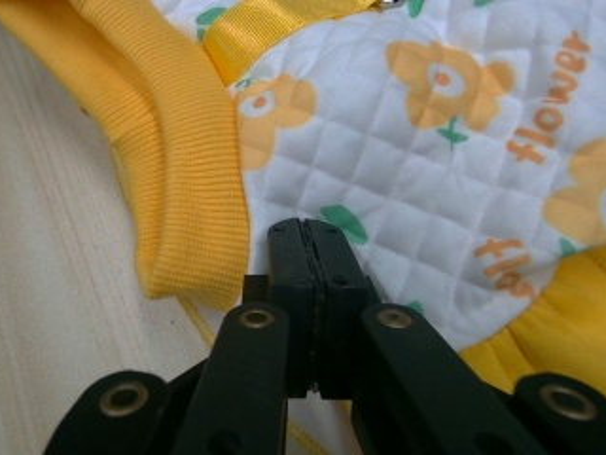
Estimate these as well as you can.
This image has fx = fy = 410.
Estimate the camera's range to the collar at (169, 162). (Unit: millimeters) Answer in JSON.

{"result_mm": 93}

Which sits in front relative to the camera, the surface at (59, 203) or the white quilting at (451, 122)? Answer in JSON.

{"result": "white quilting at (451, 122)"}

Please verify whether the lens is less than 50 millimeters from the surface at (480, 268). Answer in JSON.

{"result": false}

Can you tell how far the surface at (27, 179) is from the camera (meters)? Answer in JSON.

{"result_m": 0.135}

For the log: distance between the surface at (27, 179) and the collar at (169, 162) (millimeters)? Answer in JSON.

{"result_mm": 78}

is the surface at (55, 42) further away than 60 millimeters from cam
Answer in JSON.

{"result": true}

